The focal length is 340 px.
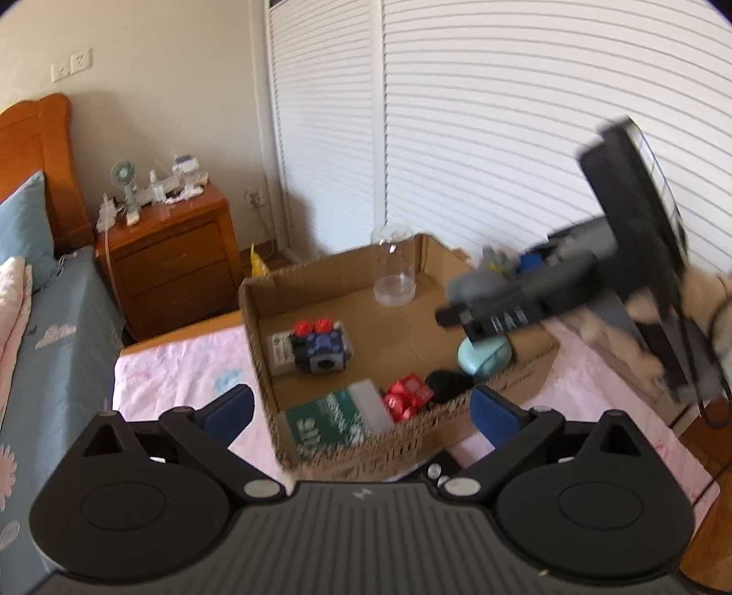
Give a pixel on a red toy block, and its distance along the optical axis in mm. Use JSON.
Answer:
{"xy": [407, 398], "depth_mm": 268}

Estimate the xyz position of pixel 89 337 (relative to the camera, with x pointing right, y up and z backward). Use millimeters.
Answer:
(-653, -71, -619)

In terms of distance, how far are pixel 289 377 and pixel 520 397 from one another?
0.224 metres

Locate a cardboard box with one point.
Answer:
[256,302]

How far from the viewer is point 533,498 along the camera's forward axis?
2.07 inches

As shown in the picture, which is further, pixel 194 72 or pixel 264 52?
pixel 264 52

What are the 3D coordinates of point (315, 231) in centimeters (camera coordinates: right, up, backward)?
(-19.2, 31.1, -136.4)

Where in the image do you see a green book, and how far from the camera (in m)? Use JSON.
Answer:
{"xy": [334, 419], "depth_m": 0.250}

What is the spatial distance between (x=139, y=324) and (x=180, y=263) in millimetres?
272

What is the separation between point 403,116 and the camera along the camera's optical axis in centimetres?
64.9

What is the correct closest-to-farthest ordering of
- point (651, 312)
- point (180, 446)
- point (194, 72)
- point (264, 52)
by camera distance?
point (180, 446)
point (651, 312)
point (194, 72)
point (264, 52)

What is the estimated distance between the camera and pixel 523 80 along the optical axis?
0.396 metres

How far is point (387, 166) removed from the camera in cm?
77.1

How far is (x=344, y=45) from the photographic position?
2.328 feet

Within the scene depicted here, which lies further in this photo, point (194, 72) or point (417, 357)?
point (194, 72)

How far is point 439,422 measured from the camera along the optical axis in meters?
0.236

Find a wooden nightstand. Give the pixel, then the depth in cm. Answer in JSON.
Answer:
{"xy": [174, 256], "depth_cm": 99.1}

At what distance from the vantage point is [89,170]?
3.012ft

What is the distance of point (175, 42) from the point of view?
0.874 meters

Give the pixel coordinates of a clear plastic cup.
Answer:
(395, 275)

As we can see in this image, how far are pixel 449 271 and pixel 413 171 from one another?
1.264ft

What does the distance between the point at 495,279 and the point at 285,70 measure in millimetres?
1242
